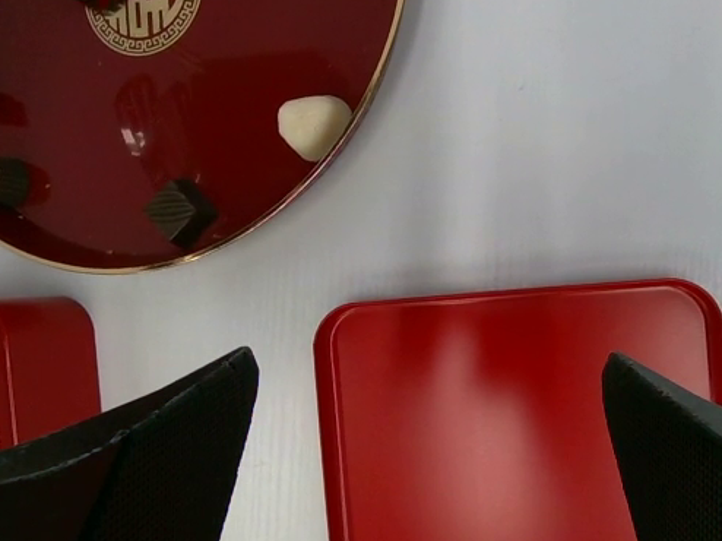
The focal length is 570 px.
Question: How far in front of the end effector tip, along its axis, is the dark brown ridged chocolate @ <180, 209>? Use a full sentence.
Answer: Only counting the approach direction, the dark brown ridged chocolate @ <180, 209> is forward of the fingertip plane by 13 centimeters.

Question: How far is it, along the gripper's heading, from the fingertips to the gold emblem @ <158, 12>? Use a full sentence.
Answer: The approach depth from the fingertips to the gold emblem @ <158, 12> is about 22 centimeters.

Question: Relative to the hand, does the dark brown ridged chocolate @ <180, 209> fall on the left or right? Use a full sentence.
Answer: The side of the gripper that the dark brown ridged chocolate @ <180, 209> is on is the left.

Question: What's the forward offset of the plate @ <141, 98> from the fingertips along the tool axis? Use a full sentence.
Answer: Depth-wise, along the approach, the plate @ <141, 98> lies in front of the fingers by 19 centimeters.

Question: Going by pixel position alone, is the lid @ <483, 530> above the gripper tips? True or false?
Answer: False.

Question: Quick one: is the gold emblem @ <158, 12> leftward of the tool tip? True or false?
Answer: true

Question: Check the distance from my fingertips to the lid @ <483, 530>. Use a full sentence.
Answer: Right now, the lid @ <483, 530> is 15 centimeters from the gripper tips.

